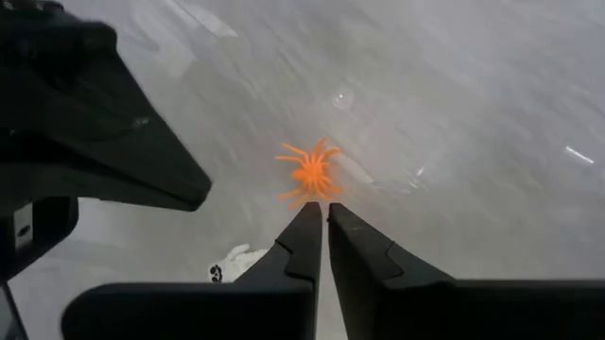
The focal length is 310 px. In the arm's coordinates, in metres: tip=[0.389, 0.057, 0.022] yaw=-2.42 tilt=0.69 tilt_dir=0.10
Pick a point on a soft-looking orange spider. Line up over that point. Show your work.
Soft-looking orange spider: pixel (310, 174)
Going straight down, the gripper lands at: (359, 213)
Error right in the image ≈ -0.023 m
Error up in the image ≈ 0.016 m
Image right, in the arm's axes = (cos(yaw), sin(yaw)) = (cos(-2.42), sin(-2.42)) = (-0.751, -0.661)
Image up, in the arm's axes = (-sin(yaw), cos(yaw)) = (0.661, -0.751)
Move = error right * image right + error up * image up = -0.023 * (-0.751, -0.661) + 0.016 * (0.661, -0.751) = (0.028, 0.003) m
New position = tip + move = (0.389, 0.057) + (0.028, 0.003) = (0.417, 0.060) m
Distance to move = sqrt(0.028^2 + 0.003^2) = 0.028 m
Lined up to begin with (within 0.02 m)? 0.028 >= 0.02, so no
